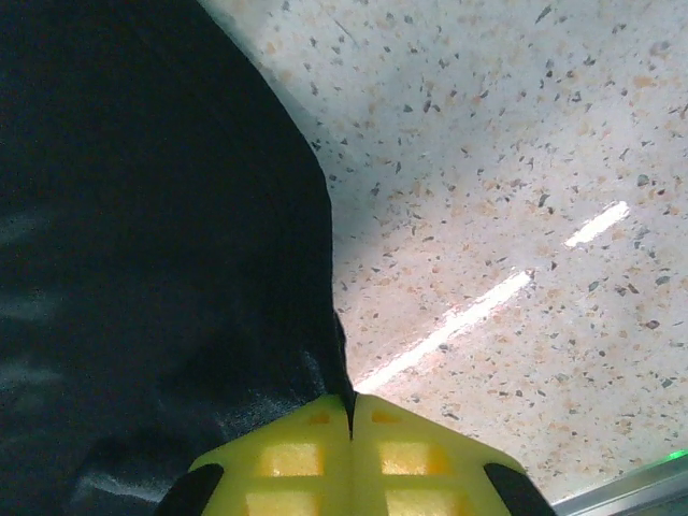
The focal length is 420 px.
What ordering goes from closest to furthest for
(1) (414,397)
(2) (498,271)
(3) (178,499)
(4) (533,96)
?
(3) (178,499) < (4) (533,96) < (2) (498,271) < (1) (414,397)

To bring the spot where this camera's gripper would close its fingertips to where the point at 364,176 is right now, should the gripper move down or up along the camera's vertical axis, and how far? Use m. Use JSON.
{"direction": "up", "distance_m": 0.062}

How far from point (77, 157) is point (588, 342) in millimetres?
188

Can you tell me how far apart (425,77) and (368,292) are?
0.238 feet

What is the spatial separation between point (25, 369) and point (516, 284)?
0.20 metres

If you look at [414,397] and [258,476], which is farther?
[414,397]

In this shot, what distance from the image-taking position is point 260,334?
0.527ft

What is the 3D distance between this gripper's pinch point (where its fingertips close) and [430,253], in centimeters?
6.7

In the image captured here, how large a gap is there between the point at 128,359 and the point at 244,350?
0.05m

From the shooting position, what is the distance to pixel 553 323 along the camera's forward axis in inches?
5.61

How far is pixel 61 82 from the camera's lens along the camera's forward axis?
5.39 inches

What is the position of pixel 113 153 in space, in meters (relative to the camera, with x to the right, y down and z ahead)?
(-0.080, -0.038, 0.144)

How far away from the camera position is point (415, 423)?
0.08 m

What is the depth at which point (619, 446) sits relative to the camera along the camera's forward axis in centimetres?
15.5

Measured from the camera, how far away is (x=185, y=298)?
0.16 meters

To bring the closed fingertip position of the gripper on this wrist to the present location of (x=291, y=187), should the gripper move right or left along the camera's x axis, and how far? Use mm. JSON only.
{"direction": "left", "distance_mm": 19}

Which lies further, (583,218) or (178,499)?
(583,218)

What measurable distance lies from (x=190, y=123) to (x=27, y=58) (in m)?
0.06

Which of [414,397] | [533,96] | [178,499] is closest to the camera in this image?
[178,499]

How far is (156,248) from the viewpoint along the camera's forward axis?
15.5cm

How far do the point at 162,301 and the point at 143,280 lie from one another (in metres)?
0.01

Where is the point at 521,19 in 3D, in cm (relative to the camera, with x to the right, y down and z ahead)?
(4.8, -6.6, 11.3)

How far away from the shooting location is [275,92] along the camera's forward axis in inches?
5.19

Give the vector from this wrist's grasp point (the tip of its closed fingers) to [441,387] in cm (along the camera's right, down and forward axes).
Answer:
(3.5, 1.3, 6.7)

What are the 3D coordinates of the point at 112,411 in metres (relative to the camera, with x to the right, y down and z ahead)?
(-0.104, 0.066, 0.186)

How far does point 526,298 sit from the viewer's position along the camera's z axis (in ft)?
0.46
